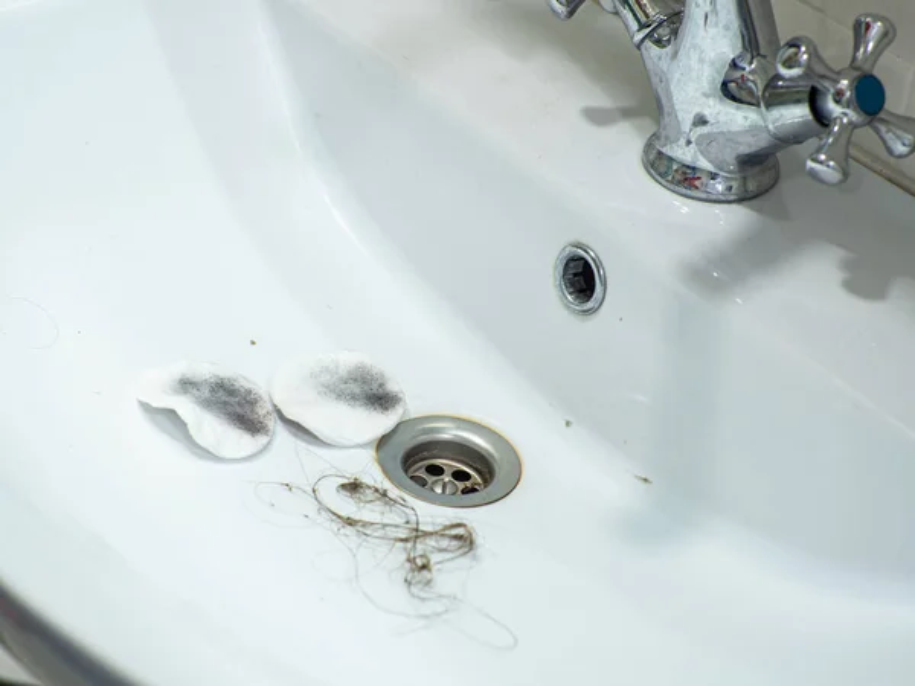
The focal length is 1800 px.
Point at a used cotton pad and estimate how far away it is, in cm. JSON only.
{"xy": [212, 406], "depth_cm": 72.9}
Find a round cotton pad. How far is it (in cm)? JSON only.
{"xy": [339, 397], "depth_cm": 75.3}
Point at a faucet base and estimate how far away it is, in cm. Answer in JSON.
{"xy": [706, 177], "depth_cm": 73.6}
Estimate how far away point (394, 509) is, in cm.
71.7
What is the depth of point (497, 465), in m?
0.754
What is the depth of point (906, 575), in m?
0.668
